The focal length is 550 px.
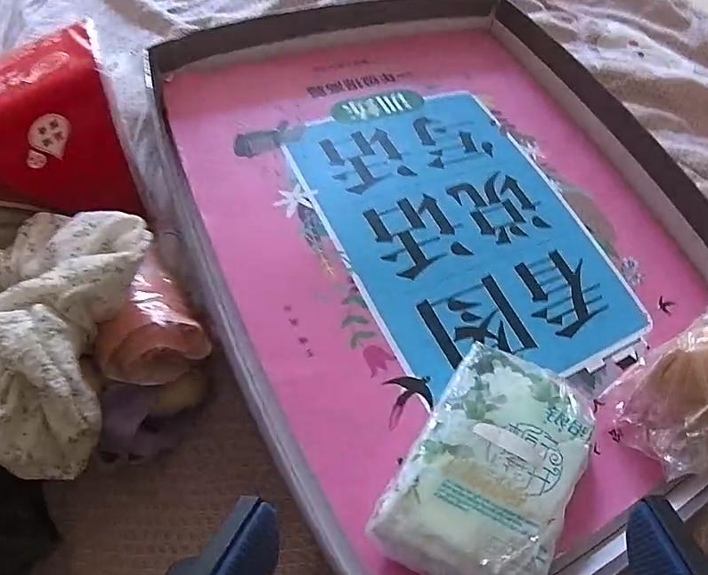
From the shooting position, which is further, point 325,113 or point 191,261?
point 325,113

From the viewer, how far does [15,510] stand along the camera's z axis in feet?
0.508

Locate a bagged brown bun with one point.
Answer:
(699, 399)

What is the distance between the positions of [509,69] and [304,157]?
0.490 feet

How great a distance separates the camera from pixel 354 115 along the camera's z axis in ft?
0.903

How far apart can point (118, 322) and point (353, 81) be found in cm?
18.9

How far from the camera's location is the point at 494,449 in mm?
157

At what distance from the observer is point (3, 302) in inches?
5.56

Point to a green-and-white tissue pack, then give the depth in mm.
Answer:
(485, 479), 151 mm

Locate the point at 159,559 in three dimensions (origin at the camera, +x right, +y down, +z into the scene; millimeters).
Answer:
(-73, 92, 169)

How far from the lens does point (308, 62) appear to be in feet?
0.964

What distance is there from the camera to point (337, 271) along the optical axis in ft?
0.728

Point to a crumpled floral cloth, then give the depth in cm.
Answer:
(18,341), 13.2 cm

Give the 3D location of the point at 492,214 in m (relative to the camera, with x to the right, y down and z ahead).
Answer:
(0.063, -0.034, 0.244)

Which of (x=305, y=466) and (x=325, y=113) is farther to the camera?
(x=325, y=113)

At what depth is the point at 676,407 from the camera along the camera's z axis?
0.170 metres

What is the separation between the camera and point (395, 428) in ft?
0.617

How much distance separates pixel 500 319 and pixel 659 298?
3.33 inches

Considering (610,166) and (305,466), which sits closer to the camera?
(305,466)

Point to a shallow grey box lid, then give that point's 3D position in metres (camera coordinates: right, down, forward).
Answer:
[606,92], at (0.134, -0.113, 0.268)

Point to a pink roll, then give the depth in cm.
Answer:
(151,332), 16.8 cm

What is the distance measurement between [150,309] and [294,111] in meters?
0.144
